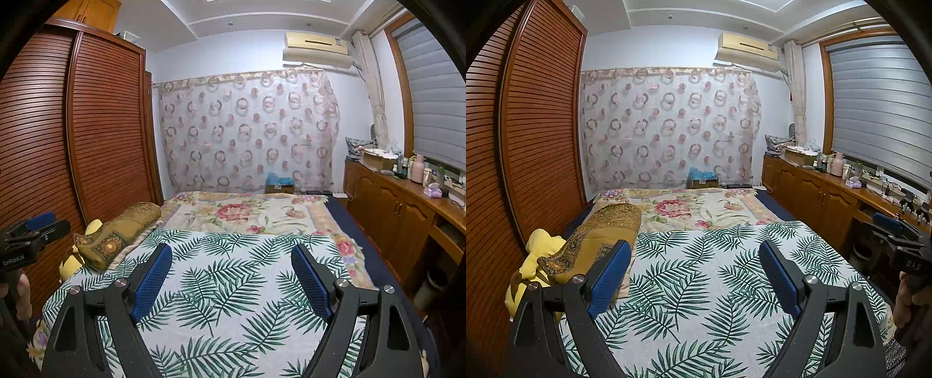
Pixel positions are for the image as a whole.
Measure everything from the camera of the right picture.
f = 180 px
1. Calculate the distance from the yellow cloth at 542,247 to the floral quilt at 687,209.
Approx. 93.7 cm.
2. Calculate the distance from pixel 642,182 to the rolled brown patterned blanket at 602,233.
Approx. 185.1 cm.
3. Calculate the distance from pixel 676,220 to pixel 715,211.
Approx. 28.4 cm.
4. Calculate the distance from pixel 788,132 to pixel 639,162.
Approx. 206.6 cm.
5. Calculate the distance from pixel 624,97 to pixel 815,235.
Approx. 214.7 cm.
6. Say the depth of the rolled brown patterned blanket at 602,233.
Approx. 37.3 cm.
